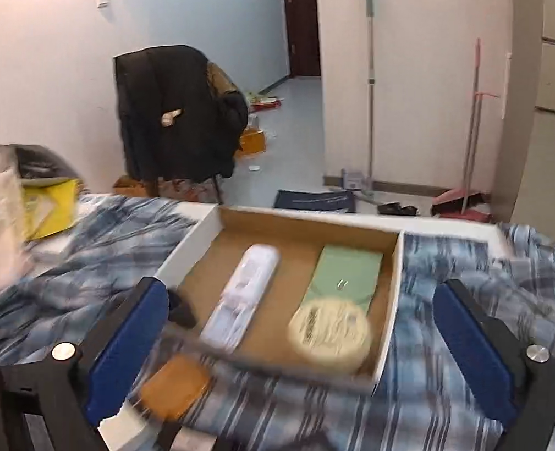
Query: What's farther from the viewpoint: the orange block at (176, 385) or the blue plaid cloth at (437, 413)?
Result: orange block
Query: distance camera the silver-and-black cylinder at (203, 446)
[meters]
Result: 0.220
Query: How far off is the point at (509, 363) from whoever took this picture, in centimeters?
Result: 6.2
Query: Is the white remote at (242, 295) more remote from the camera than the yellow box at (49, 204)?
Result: No
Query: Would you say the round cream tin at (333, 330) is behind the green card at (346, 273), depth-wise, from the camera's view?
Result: No
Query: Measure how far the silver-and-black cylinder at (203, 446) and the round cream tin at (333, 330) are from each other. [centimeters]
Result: 14.4
